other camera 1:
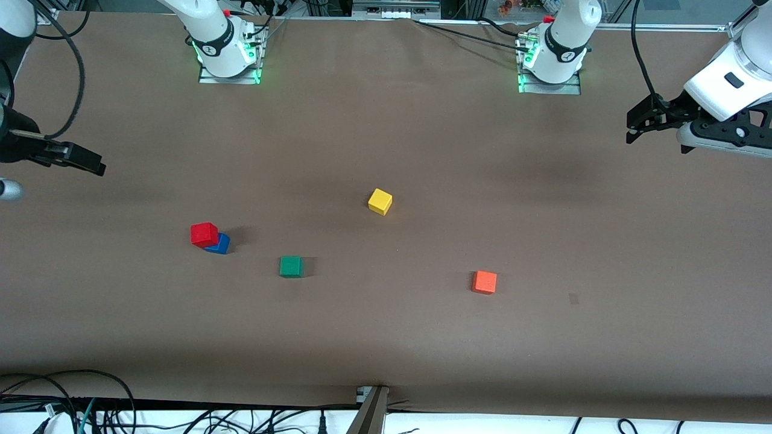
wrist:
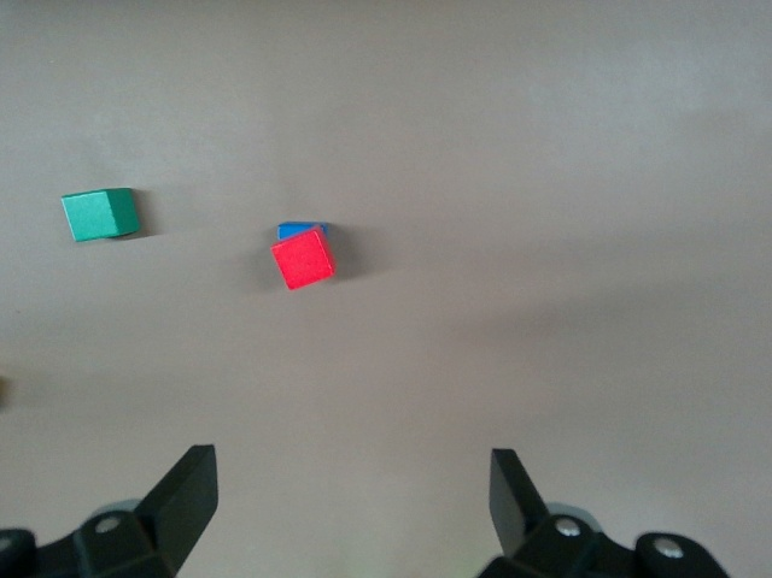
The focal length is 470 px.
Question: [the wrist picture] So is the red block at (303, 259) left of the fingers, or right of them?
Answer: left

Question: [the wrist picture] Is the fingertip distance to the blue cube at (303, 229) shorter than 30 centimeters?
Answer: no

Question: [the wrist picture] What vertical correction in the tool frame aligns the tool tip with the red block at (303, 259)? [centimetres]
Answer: 5.6 up

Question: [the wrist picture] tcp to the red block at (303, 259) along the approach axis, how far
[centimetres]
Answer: 30.4

